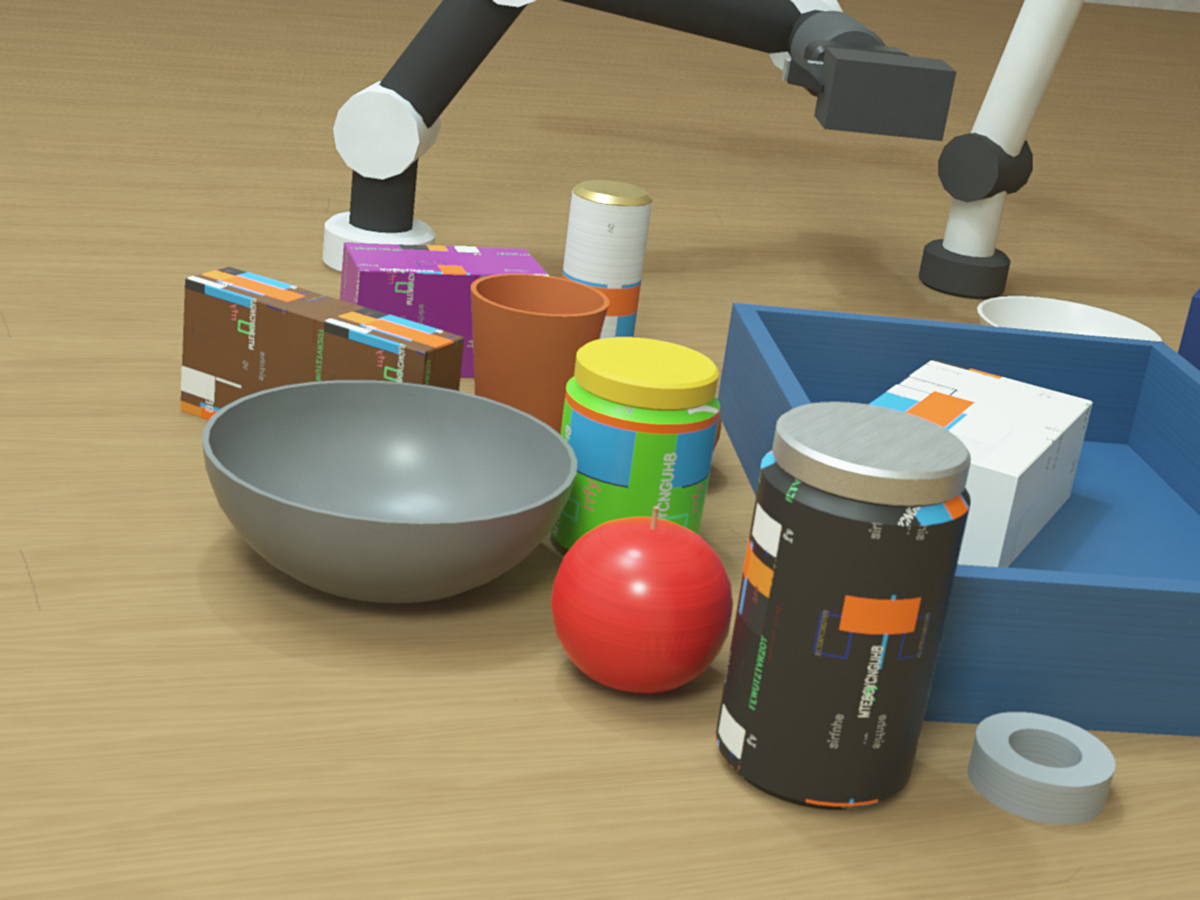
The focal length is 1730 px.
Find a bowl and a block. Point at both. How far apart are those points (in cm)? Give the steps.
Bowl: pixel (388, 477), depth ≈ 93.6 cm
Block: pixel (885, 94), depth ≈ 125.2 cm
Gap in the image plane ≈ 42.1 cm
Depth gap = 125.2 - 93.6 = 31.6 cm
Total distance = √(gap in the image plane² + depth gap²) = √(42.1² + 31.6²) = 52.6 cm
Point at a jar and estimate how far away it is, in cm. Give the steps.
Pixel: (638, 434)
Opposite edges: (567, 441), (711, 455)
Apparent size = √((711 - 567)² + (455 - 441)²) = 145 px
Physical size ≈ 7.5 cm
Depth = focal length · physical size / apparent size = 1730 · 7.5 / 145 = 89.5 cm
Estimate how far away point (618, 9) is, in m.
1.329
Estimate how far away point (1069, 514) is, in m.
1.057
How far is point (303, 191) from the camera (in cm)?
157.3
